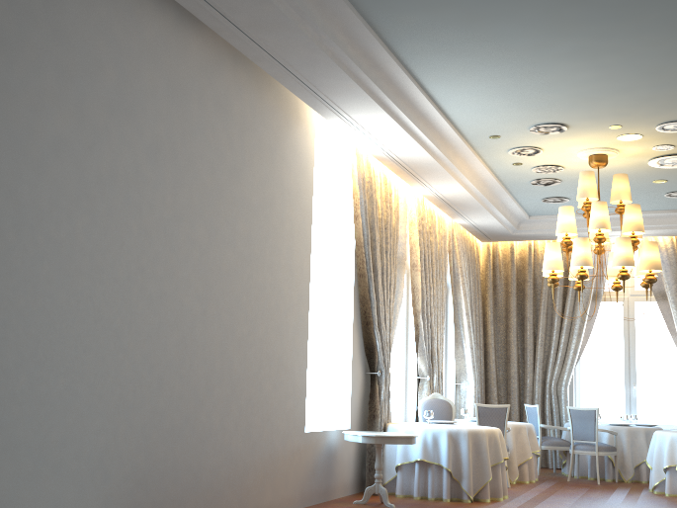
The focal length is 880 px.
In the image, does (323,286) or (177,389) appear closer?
(177,389)

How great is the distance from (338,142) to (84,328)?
205 inches

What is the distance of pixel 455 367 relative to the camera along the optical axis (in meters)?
15.4

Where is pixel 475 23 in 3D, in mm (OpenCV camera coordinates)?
(1152, -1945, 7486)

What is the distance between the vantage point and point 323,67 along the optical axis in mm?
7840

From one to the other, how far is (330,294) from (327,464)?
211 cm

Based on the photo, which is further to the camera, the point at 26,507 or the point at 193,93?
the point at 193,93

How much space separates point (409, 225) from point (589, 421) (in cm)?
398

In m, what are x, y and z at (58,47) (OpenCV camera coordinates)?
(-1.80, -1.33, 5.54)

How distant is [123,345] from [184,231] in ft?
3.96

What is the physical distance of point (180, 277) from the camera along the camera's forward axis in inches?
271

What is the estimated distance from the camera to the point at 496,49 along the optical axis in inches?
317

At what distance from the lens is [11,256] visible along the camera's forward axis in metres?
5.08

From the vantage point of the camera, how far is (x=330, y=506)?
9.27 meters

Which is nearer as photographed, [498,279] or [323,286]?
[323,286]

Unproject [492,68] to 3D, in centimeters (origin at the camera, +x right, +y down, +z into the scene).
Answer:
(147, -178, 852)

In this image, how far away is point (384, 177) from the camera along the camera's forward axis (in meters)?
11.6

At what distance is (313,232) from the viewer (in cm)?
1096

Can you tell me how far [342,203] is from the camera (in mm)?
10888

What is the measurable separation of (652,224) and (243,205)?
9.26 m

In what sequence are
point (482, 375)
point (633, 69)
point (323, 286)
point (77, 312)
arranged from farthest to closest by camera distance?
point (482, 375)
point (323, 286)
point (633, 69)
point (77, 312)

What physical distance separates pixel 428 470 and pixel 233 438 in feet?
11.3

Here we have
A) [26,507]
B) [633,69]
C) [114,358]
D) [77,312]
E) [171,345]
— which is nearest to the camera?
[26,507]
